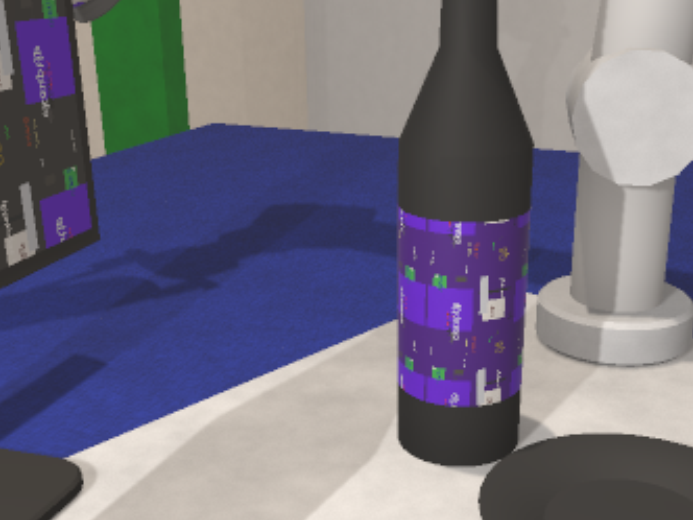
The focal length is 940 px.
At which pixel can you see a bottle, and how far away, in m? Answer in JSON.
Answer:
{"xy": [464, 224], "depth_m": 0.501}

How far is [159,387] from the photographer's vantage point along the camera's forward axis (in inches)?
26.32

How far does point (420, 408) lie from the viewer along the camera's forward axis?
547 millimetres

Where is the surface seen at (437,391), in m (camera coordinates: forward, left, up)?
(0.536, -0.054, -0.076)

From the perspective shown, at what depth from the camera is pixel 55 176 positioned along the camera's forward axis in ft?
2.039

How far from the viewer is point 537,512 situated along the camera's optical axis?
48.9 centimetres

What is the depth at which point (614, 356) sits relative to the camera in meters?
0.669

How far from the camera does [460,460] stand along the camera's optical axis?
21.50 inches

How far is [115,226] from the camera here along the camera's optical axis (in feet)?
3.480

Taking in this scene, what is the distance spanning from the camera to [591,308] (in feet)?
2.276
